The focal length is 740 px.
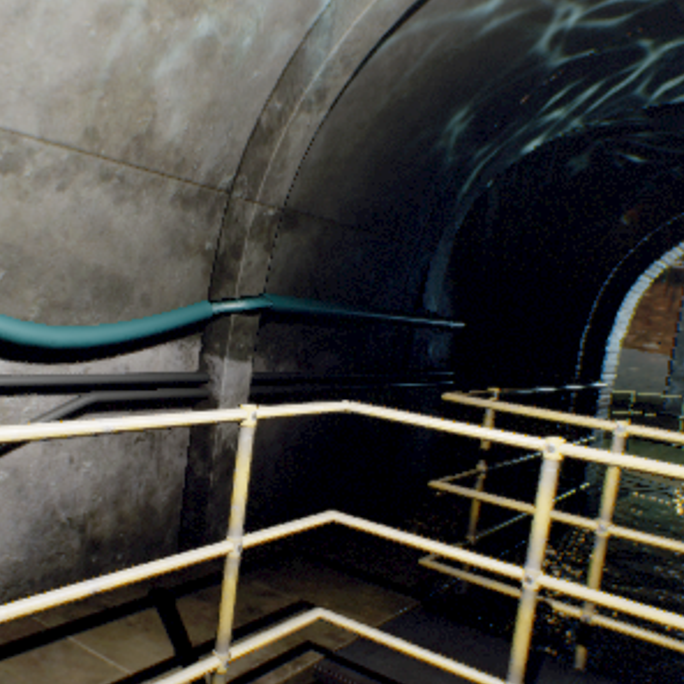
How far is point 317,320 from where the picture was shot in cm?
553

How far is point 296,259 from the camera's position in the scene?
514 centimetres

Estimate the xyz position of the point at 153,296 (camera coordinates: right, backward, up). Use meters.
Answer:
(-1.07, -4.06, 0.24)

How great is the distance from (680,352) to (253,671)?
2230 cm

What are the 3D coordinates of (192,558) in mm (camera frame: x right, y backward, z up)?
(-531, -2486, -760)

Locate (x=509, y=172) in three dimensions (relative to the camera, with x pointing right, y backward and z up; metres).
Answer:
(1.73, -8.56, 1.80)

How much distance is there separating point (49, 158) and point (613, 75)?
4730 mm

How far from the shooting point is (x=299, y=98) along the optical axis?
414 centimetres

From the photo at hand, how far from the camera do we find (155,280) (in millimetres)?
4054

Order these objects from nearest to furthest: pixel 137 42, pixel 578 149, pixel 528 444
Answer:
1. pixel 528 444
2. pixel 137 42
3. pixel 578 149

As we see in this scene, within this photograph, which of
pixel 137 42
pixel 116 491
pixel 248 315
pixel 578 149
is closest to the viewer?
pixel 137 42

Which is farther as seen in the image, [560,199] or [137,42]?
[560,199]

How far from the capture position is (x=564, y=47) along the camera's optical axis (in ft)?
18.6

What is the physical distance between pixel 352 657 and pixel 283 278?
8.31ft

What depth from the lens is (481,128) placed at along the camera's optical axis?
6124mm

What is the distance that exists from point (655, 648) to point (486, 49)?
5.18m

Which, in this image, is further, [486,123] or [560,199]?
[560,199]

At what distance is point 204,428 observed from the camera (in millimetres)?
4431

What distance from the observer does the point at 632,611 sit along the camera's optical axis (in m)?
2.66

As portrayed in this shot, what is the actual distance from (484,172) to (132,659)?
5051 millimetres

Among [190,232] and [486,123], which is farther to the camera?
[486,123]

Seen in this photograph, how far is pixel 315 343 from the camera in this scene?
5557 millimetres

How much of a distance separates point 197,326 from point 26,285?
49.0 inches
